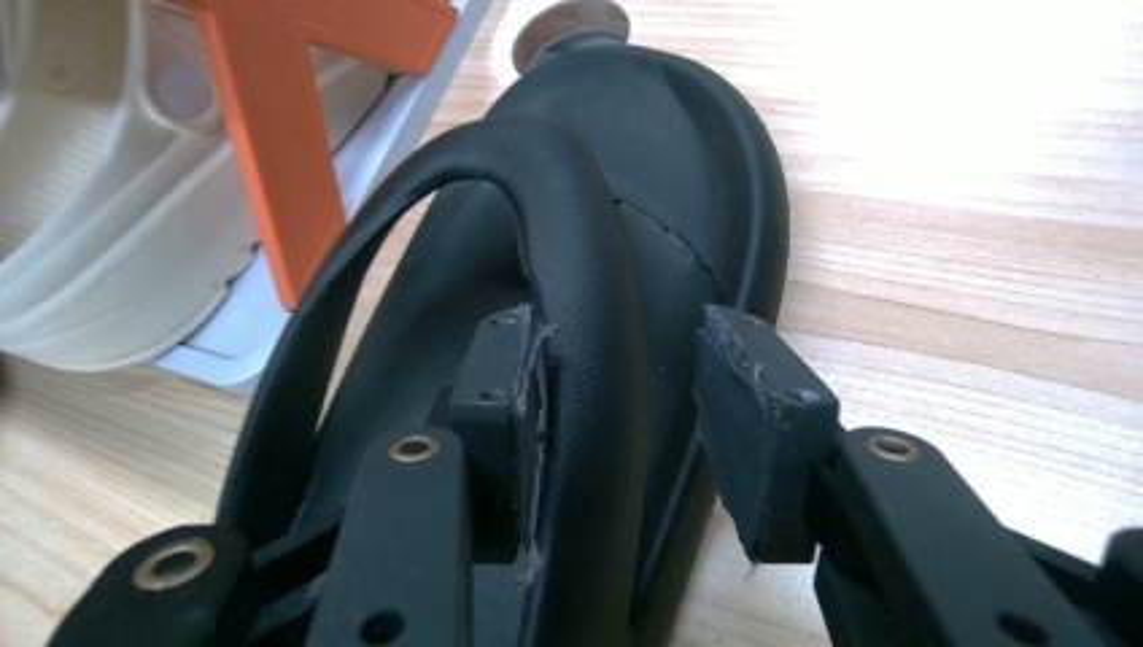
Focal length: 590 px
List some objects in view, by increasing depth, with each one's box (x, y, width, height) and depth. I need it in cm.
1. orange plastic part: [183, 0, 275, 310]; 17.2 cm
2. white plastic clog: [0, 0, 388, 372]; 17.8 cm

